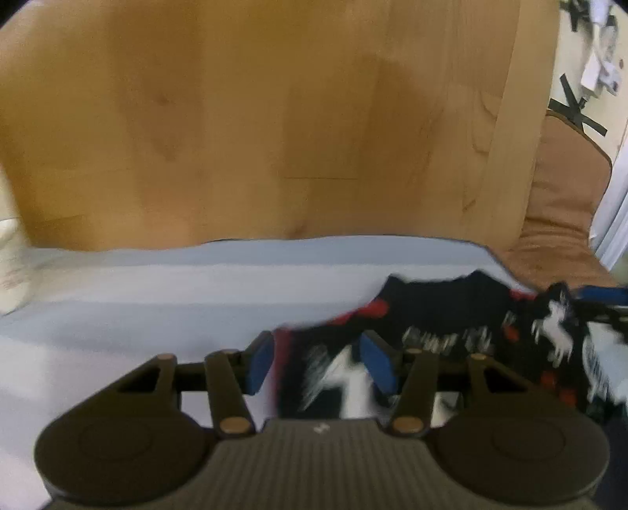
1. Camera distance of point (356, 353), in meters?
0.20 m
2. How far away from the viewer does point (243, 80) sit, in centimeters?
22 cm
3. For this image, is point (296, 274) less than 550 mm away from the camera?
yes
